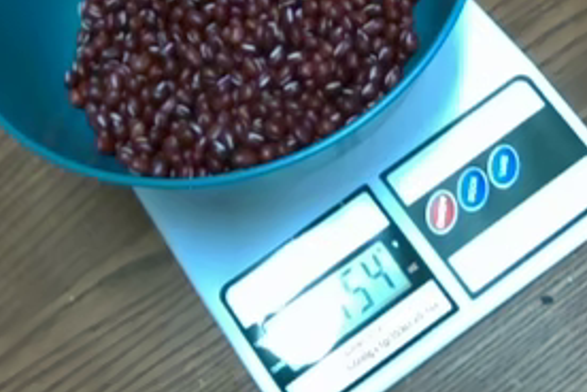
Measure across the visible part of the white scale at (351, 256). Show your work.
Physical size: about 15.2 cm
Opposite edges: (218, 321), (558, 94)
Size in the image = sqrt((558 - 218)^2 + (321 - 94)^2) = 409 px
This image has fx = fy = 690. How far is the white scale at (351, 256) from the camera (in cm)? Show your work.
Distance = focal length * physical size / size in the image = 690 * 15.2 / 409 = 25.6 cm
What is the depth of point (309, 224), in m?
0.257
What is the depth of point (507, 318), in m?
0.256
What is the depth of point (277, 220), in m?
0.258
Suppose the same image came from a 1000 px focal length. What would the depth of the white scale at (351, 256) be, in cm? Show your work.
Distance = focal length * physical size / size in the image = 1000 * 15.2 / 409 = 37.2 cm
